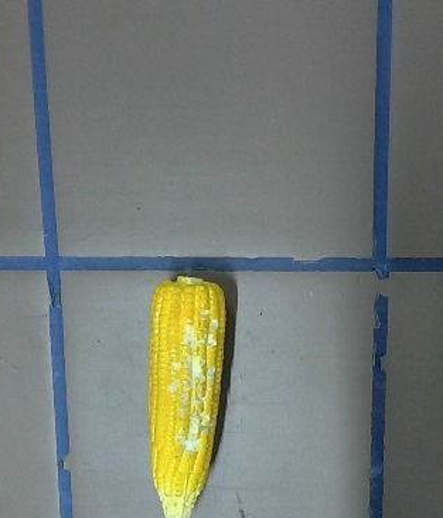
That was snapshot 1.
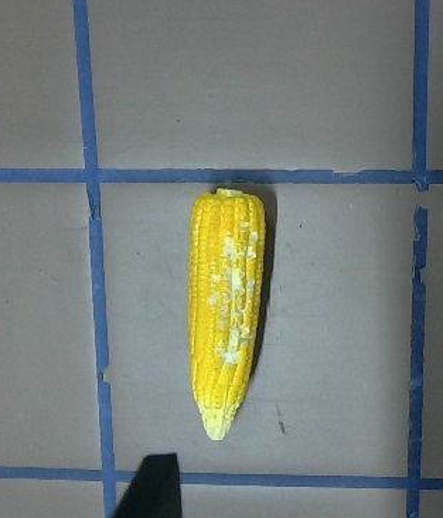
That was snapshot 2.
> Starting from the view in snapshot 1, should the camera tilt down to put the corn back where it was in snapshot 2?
yes
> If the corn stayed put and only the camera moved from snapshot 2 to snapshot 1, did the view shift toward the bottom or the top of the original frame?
the top
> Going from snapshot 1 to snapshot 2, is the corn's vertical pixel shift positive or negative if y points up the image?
positive
